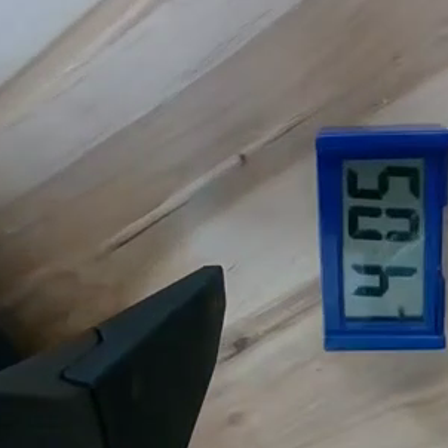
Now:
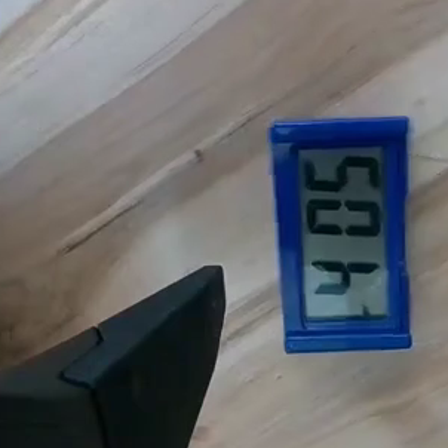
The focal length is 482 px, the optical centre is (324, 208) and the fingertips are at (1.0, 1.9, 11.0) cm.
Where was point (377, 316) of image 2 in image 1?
[413, 318]
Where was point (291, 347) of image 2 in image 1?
[330, 346]
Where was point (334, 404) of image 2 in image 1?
[368, 396]
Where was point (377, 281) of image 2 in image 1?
[415, 284]
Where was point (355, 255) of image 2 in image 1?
[394, 259]
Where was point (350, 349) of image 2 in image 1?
[386, 348]
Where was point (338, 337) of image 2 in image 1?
[376, 337]
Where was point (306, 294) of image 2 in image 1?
[345, 295]
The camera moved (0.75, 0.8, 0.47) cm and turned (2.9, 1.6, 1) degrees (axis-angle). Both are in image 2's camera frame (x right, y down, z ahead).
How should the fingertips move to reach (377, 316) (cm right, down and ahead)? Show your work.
In image 1: (413, 318)
Lens distortion: small
Without the rotation = (413, 318) rotated by (-2.9, -1.6, -1) degrees = (402, 342)
Disparity in y = 342 - 316 = 26 px
Pixels from centre = 342 - 208 = 134 px
Depth = (focal length * move down - pixels from centre * move ahead) / disparity = (482 * 0.8 - 134 * 0.47) / 26 = (385.6 - 62.98) / 26 = 322.62 / 26 = 12.4 cm
Right of the camera = (x - centre x) * depth / focal length = (377 - 324) * 12.4 / 482 = 1.4 cm
Down from the camera = (y - centre y) * depth / focal length = (316 - 208) * 12.4 / 482 = 2.8 cm
Offset = (right, down, depth) - fingertips = (1.4, 2.8, 12.4) - (1.0, 1.9, 11.0) = (0.4, 0.9, 1.4) cm
Would closing now pinch that exact spot? maybe
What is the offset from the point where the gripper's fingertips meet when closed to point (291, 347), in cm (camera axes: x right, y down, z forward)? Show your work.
In image 1: (330, 346)
Lens distortion: small
Without the rotation = (330, 346) rotated by (-2.9, -1.6, -1) degrees = (319, 373)
Disparity in x = 319 - 291 = 28 px
Pixels from centre = 319 - 324 = -5 px
Depth = (focal length * move right - pixels from centre * move ahead) / disparity = (482 * 0.75 - (-5) * 0.47) / 28 = (361.5 - (-2.35)) / 28 = 363.85 / 28 = 13.0 cm
Right of the camera = (x - centre x) * depth / focal length = (291 - 324) * 13.0 / 482 = -0.9 cm
Down from the camera = (y - centre y) * depth / focal length = (347 - 208) * 13.0 / 482 = 3.7 cm
Offset = (right, down, depth) - fingertips = (-0.9, 3.7, 13.0) - (1.0, 1.9, 11.0) = (-1.9, 1.8, 2.0) cm
Would closing now pinch that exact spot? no
